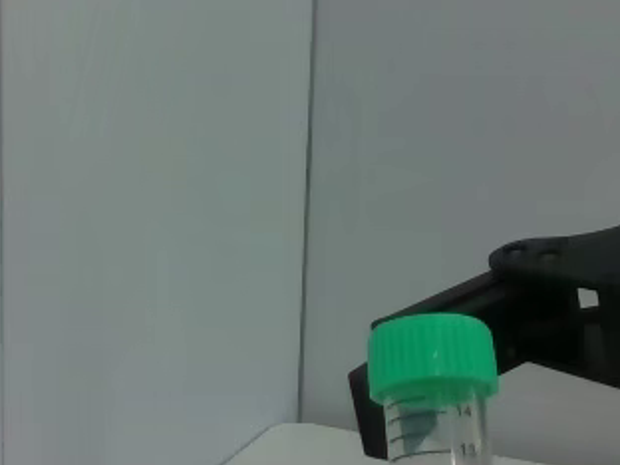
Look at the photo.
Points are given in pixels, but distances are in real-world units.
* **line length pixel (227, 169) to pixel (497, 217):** 20 centimetres.
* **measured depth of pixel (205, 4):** 68 centimetres.
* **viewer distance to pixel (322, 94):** 86 centimetres.
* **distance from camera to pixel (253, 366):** 82 centimetres.
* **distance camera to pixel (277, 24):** 79 centimetres.
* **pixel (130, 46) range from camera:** 61 centimetres.
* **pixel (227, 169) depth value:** 74 centimetres.
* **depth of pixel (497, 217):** 84 centimetres.
